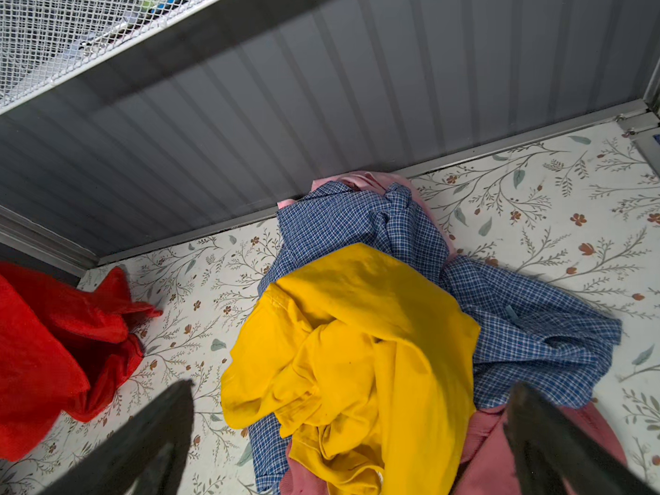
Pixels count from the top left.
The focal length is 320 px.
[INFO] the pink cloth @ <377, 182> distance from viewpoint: 47.1 cm
